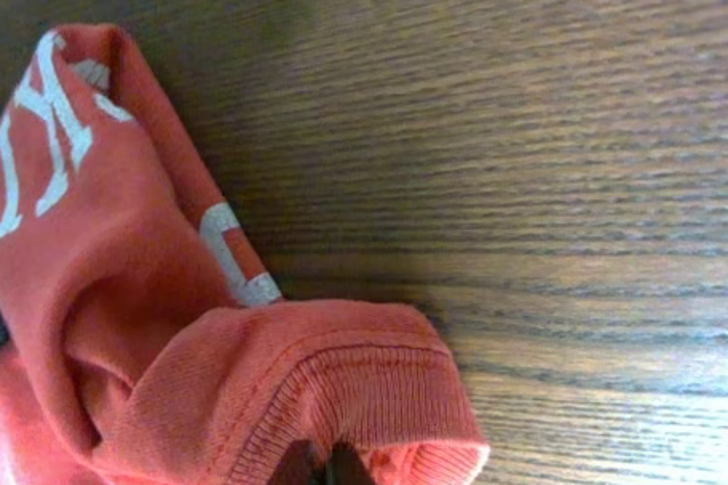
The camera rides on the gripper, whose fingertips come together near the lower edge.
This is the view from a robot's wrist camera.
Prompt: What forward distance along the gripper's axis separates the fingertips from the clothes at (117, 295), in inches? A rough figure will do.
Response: 1 in.

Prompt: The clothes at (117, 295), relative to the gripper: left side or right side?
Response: Left.

